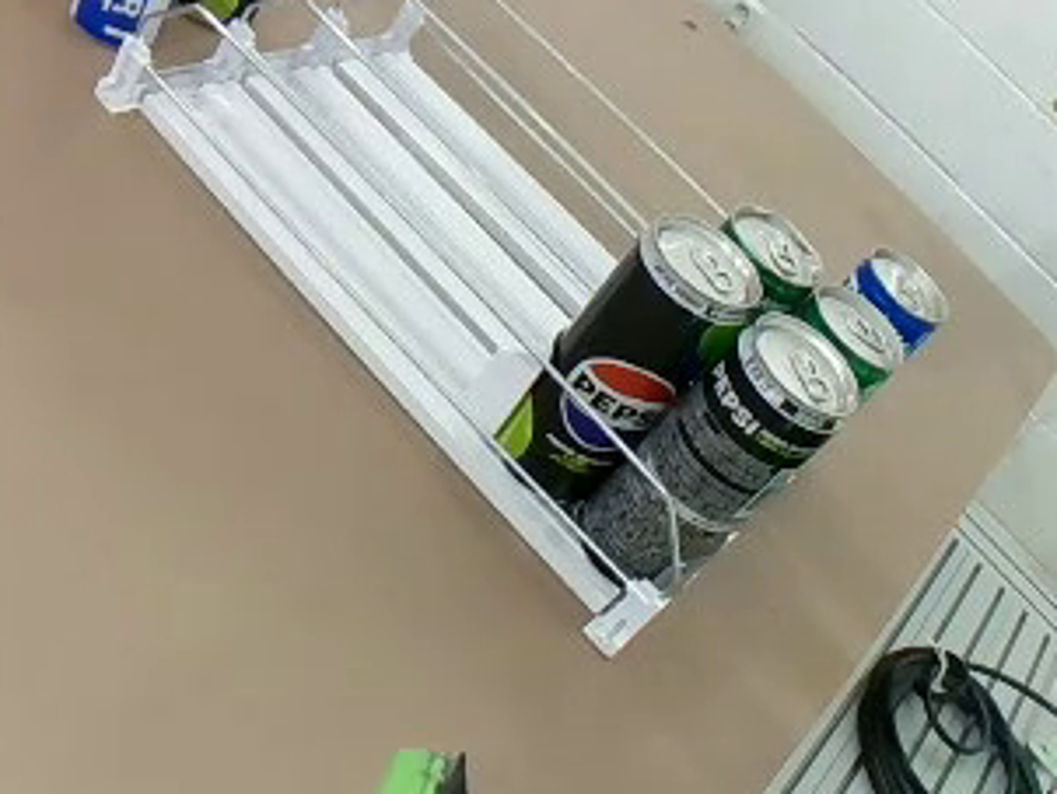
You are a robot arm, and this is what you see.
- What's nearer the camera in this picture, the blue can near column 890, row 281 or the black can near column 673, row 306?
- The black can
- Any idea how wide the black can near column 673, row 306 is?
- 5.0 centimeters
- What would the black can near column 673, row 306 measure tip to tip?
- 13.6 centimeters
